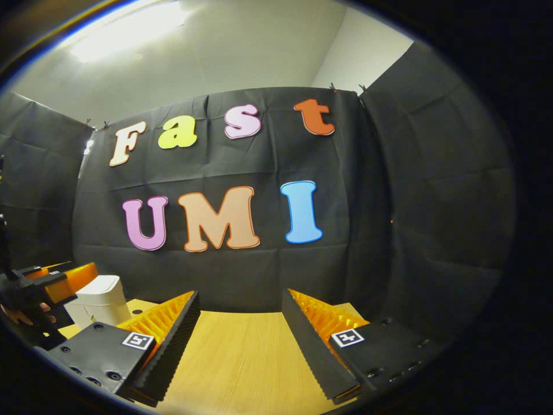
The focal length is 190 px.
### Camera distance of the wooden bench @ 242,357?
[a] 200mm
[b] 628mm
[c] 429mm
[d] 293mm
[c] 429mm

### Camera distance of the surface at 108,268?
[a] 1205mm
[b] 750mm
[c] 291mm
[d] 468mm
[b] 750mm

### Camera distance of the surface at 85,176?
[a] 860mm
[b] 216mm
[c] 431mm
[a] 860mm

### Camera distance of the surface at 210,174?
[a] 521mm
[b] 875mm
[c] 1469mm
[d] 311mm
[b] 875mm

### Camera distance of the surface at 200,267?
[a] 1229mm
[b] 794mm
[b] 794mm

